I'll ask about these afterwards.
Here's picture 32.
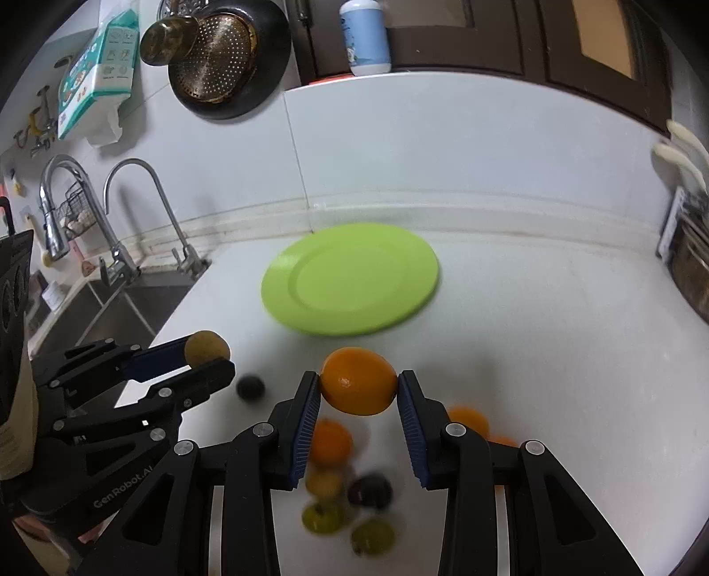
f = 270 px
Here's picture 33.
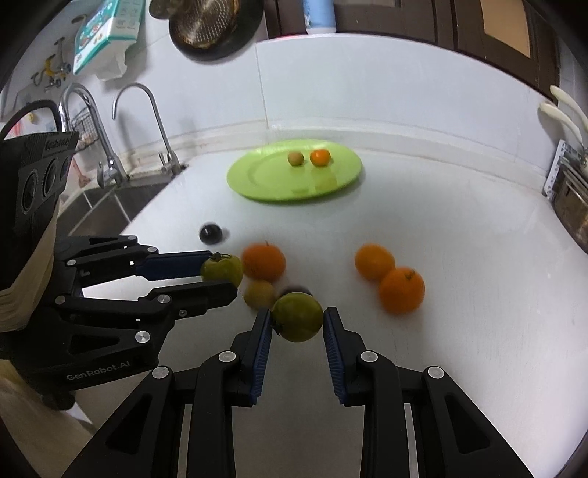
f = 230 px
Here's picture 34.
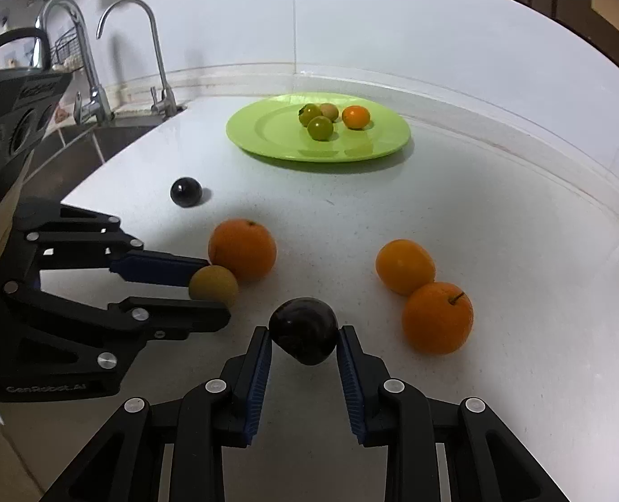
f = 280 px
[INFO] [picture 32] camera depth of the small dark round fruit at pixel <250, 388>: 22 centimetres
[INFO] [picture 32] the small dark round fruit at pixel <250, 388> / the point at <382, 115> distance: 37 centimetres
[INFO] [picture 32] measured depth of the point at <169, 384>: 10 centimetres
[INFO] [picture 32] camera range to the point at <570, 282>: 29 centimetres
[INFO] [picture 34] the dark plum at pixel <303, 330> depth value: 10 centimetres
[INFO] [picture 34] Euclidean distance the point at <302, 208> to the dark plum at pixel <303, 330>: 13 centimetres
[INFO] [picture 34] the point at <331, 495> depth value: 9 centimetres
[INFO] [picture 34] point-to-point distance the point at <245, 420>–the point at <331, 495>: 8 centimetres
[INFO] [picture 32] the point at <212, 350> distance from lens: 14 centimetres
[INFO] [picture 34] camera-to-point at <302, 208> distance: 22 centimetres
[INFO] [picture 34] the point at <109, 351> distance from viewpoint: 7 centimetres
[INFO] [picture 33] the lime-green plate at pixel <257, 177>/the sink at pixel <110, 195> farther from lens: the sink
